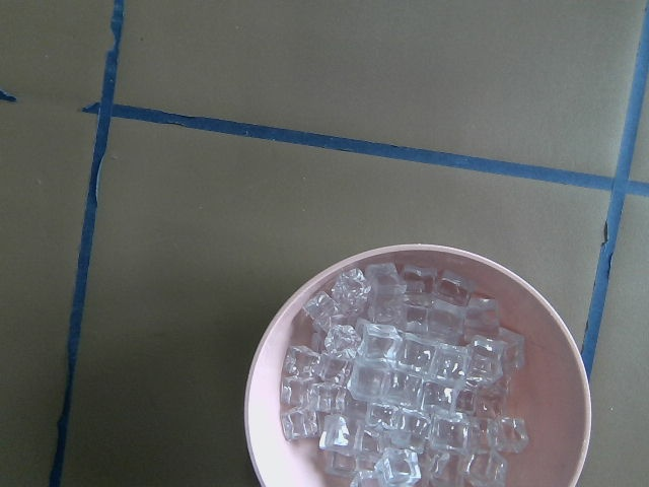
Input: How long would a straight line from the pink bowl at <551, 395> to the ice at <298, 421> be?
Output: 167 mm
Input: What width must the gripper clear to close on the ice at <298, 421>?
Output: 24 mm
